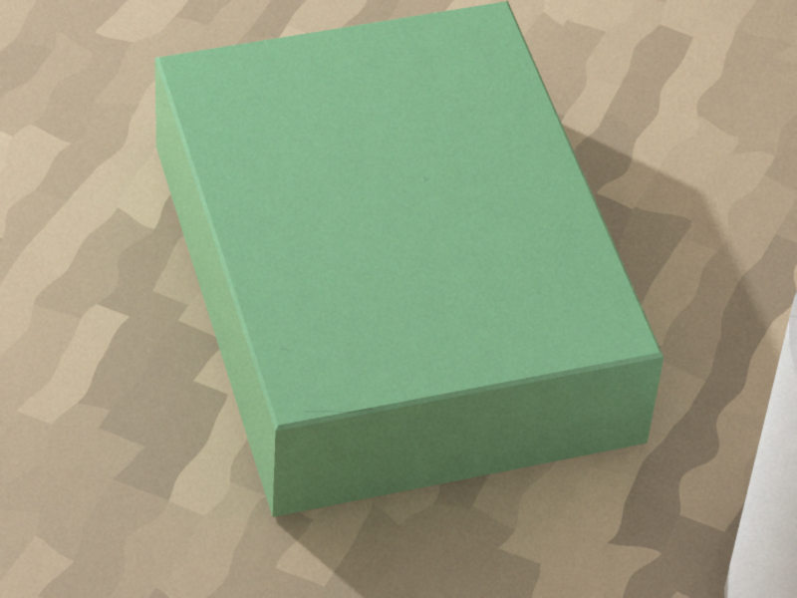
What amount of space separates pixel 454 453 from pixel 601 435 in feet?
0.110

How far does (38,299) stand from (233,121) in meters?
0.060

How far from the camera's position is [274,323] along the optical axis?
61.5 cm

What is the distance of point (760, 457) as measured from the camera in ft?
1.877

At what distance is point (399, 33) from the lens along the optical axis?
2.209 feet

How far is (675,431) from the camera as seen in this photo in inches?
25.26

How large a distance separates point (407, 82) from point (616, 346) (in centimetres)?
8.8

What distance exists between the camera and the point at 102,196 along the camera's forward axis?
26.68 inches

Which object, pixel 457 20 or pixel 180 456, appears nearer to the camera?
pixel 180 456

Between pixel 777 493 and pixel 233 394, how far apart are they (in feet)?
0.449

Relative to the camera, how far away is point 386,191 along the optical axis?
641 millimetres

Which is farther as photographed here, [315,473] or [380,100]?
[380,100]

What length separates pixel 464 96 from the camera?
66.1 cm

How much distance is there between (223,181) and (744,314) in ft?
0.406

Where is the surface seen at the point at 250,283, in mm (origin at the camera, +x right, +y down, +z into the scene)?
(-32, -3, 621)

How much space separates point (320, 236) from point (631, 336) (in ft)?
0.233

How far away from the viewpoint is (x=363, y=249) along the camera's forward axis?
629 mm

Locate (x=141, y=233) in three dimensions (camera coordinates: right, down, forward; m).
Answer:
(-0.059, -0.015, 0.671)

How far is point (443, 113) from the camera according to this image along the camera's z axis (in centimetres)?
65.7

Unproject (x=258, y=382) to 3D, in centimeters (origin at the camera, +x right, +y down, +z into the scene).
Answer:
(-2.9, 1.7, 60.6)
